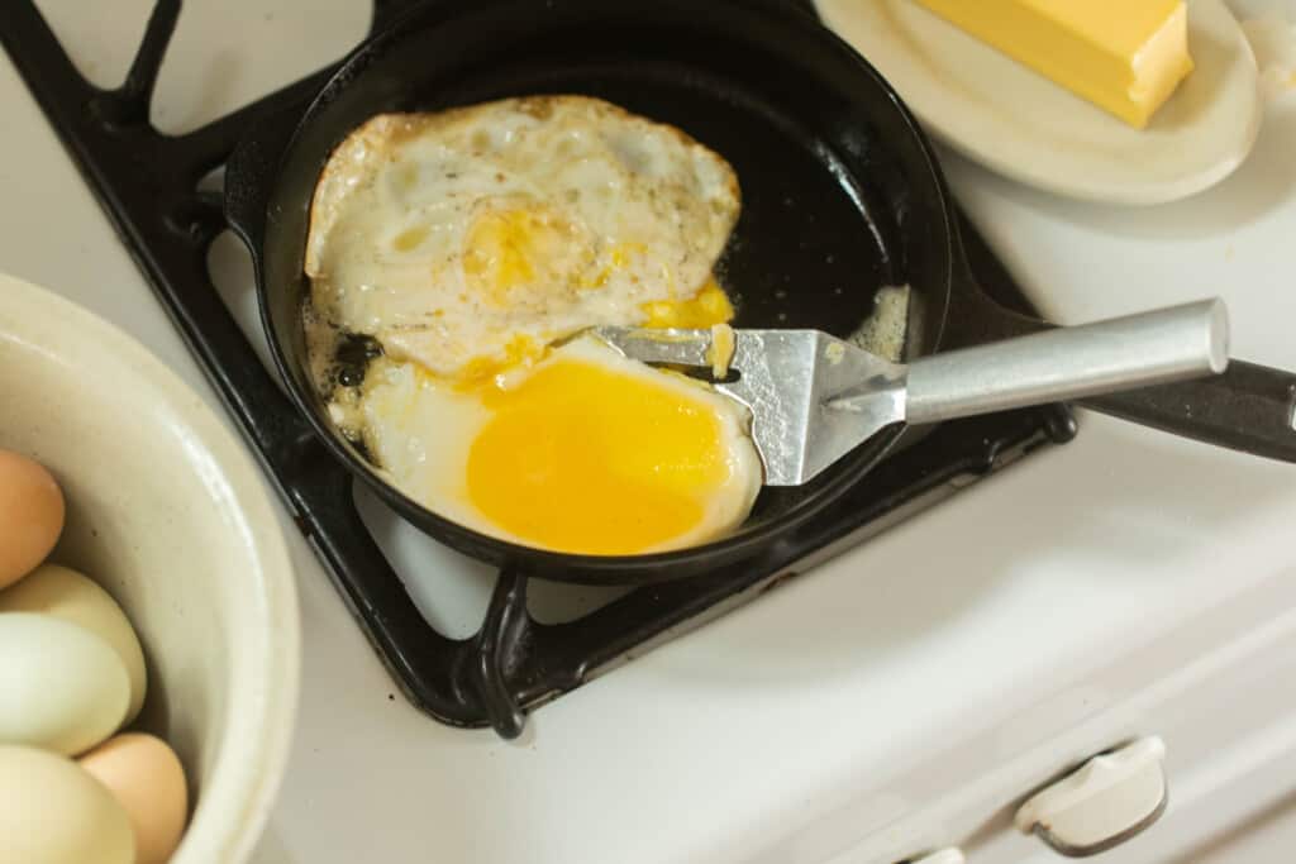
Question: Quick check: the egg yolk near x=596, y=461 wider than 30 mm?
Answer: Yes

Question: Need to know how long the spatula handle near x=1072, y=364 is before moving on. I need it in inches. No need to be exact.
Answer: 3 in

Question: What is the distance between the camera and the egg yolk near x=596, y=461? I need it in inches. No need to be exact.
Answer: 22 in

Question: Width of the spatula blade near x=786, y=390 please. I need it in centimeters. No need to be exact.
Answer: 4 cm

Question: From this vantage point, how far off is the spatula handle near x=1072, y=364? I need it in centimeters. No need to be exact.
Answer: 48 cm

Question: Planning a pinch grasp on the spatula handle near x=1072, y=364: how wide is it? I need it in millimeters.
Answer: 17 mm

